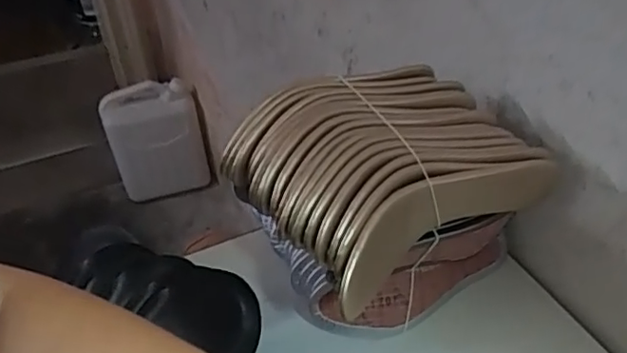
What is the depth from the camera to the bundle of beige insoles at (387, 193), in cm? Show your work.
Opposite edges: (222, 157), (553, 178)
Real size across the view ≈ 28.6 cm
Size in pixels = sqrt((553 - 222)^2 + (178 - 157)^2) = 332 px
Focal length ≈ 580 px
Distance from the camera = focal length * real size / size in pixels = 580 * 28.6 / 332 = 50.0 cm
